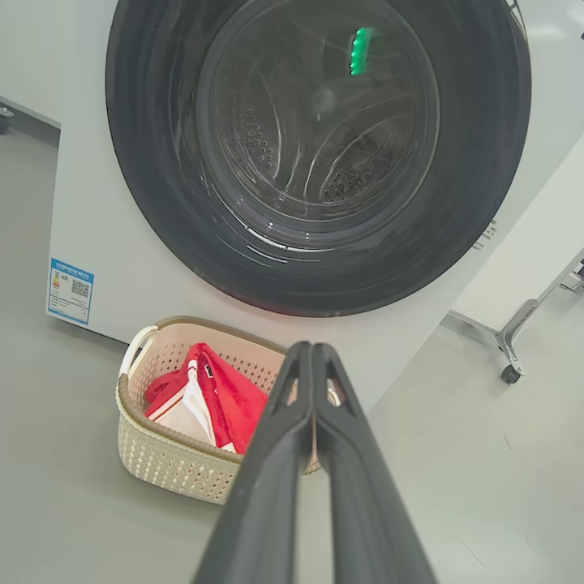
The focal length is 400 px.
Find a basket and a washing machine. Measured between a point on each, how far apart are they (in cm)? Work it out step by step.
Basket: at (180, 463), depth ≈ 46.0 cm
Washing machine: at (299, 136), depth ≈ 51.6 cm
Difference across the image ≈ 43.1 cm
Depth difference = 51.6 − 46.0 = 5.6 cm
Distance = √(difference across the image² + depth difference²) = √(43.1² + 5.6²) = 43.5 cm
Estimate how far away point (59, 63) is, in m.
0.892
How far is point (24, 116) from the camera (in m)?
0.955
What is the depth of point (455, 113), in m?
0.446
